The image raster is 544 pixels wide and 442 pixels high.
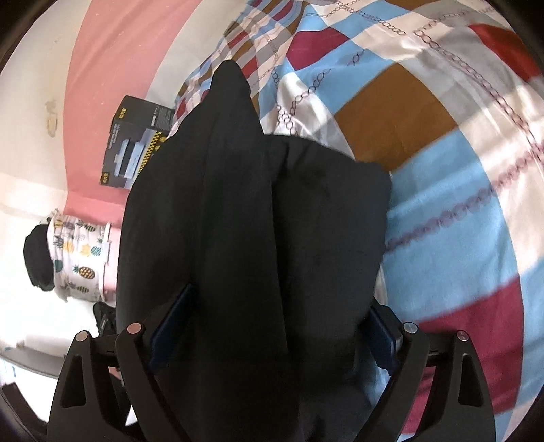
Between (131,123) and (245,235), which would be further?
(131,123)

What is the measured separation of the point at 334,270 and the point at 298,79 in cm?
17.8

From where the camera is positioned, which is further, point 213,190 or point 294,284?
point 213,190

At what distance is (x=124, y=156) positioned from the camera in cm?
68.2

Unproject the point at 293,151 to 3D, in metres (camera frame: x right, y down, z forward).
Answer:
(0.015, -0.048, 0.125)

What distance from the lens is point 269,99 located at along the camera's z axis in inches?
8.28

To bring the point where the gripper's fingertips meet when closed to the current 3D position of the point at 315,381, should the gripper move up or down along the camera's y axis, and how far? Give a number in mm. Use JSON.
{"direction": "down", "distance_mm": 37}

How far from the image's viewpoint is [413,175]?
0.087 metres

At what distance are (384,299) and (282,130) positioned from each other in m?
0.163

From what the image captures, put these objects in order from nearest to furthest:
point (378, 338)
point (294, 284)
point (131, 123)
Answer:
point (378, 338) < point (294, 284) < point (131, 123)

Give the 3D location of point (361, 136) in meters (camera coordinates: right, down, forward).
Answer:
(0.059, -0.060, 0.117)

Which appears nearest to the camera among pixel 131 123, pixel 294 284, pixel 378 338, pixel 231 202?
pixel 378 338

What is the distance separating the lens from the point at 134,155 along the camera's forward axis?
0.696 meters

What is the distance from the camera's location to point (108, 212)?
3.964 feet

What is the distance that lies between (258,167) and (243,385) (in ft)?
0.382

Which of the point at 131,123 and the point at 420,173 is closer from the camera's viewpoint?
the point at 420,173

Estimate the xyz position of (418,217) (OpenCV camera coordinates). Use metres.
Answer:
(0.071, -0.005, 0.082)

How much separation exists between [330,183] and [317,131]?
72mm

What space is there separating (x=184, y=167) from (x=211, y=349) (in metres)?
0.122

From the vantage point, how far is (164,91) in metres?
0.663

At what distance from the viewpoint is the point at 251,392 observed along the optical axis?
0.078 meters

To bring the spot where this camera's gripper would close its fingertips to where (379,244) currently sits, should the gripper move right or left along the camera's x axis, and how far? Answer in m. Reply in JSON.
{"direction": "right", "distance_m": 0.051}

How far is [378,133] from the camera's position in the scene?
10.7 centimetres

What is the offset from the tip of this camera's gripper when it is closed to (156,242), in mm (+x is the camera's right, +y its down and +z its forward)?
(-80, -27, 1)

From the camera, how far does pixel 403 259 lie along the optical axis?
0.276ft

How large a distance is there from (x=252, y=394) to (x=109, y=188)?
1535 millimetres

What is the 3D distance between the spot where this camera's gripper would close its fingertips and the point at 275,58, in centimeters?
31.1
